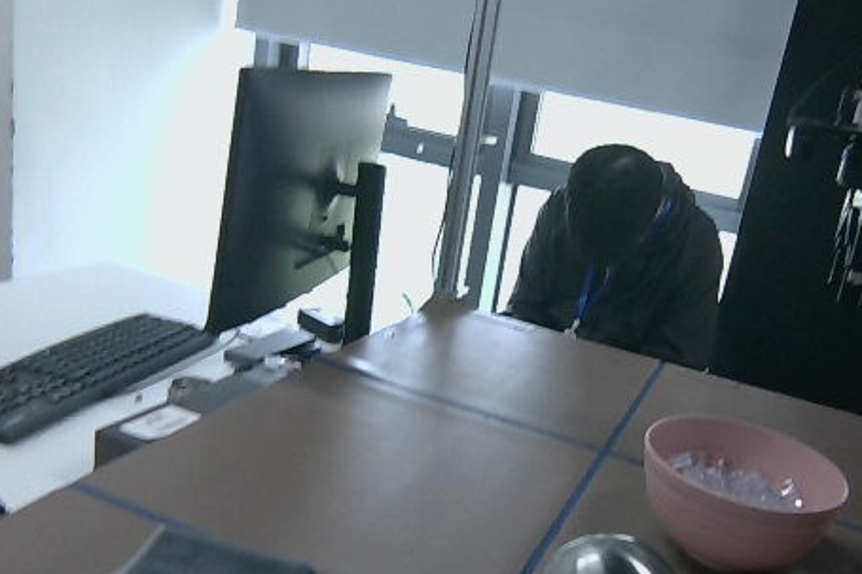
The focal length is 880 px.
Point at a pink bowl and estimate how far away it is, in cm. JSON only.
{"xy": [728, 535], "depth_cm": 77.0}
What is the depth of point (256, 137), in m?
1.19
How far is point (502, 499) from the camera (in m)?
0.86
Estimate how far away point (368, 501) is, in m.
0.82
